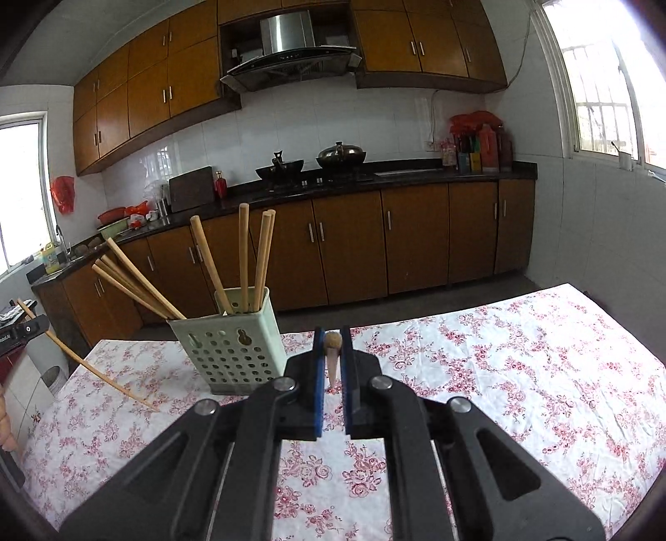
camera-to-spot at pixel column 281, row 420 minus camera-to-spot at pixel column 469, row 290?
roughly -1.49 m

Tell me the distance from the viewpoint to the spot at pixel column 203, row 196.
roughly 1.73 m

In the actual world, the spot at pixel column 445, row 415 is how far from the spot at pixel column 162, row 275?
roughly 1.81 m

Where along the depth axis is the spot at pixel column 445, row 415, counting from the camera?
roughly 0.06 m

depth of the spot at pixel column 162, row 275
roughly 1.45 m

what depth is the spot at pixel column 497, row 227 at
roughly 1.39 m

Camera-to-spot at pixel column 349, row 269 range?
roughly 1.49 m

